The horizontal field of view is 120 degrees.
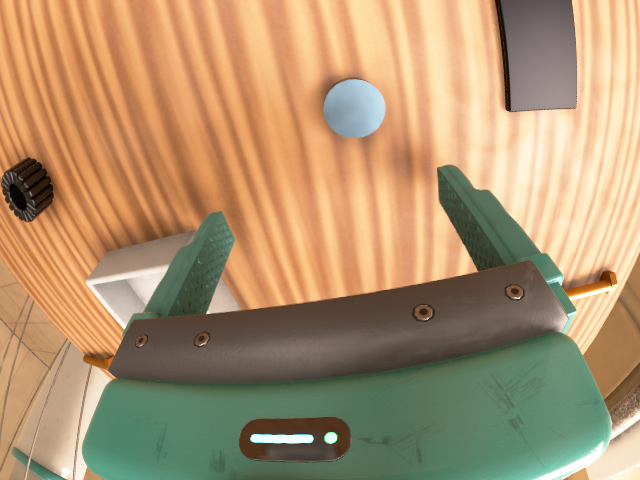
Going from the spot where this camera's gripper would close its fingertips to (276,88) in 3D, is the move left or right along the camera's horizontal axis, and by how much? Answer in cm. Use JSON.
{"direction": "left", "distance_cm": 2.5}

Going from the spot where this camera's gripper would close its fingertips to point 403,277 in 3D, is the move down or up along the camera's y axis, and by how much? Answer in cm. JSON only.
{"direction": "down", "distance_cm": 4.3}

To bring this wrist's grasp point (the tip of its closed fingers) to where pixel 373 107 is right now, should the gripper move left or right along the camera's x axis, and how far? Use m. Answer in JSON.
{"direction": "right", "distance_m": 0.020}

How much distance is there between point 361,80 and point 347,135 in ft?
0.088

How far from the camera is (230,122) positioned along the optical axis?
0.142m

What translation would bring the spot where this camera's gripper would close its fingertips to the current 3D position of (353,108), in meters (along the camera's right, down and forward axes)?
(0.010, -0.041, -0.024)

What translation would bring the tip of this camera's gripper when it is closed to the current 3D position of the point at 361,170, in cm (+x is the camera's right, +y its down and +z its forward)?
(1.7, -1.9, 0.5)

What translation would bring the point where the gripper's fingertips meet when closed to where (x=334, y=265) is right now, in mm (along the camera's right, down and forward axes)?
(5, 34, 44)

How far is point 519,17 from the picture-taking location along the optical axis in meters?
0.096

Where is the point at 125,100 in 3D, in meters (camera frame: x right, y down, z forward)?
(-0.107, -0.077, 0.132)

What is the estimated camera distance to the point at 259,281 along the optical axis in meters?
0.206

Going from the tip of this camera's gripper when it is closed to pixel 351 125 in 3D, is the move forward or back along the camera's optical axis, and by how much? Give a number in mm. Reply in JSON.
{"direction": "back", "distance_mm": 19}

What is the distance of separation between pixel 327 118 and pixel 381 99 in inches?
1.03

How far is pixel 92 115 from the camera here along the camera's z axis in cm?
13.5

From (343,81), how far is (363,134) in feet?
0.088

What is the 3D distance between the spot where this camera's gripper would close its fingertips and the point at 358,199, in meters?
0.023

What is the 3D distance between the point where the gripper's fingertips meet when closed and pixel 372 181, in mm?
29

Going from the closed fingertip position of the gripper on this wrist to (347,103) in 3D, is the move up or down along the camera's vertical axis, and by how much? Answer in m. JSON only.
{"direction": "up", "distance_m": 0.043}

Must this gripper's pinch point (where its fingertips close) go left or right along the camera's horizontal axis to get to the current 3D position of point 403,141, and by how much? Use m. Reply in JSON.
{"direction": "right", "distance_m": 0.038}

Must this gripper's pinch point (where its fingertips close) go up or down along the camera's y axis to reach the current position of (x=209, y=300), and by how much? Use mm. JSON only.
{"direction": "down", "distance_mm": 45}
